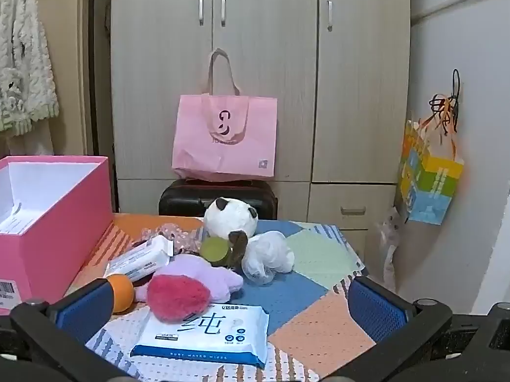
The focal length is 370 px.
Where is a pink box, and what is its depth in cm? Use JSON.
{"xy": [24, 205], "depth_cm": 58.2}
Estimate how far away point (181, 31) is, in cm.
109.3
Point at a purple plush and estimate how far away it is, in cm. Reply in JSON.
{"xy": [220, 280], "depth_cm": 38.6}
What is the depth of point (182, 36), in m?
1.10
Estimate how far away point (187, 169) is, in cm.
109.9
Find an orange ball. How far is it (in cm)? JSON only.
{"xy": [122, 286], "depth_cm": 37.8}
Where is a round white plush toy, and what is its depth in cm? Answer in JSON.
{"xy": [225, 214], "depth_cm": 48.6}
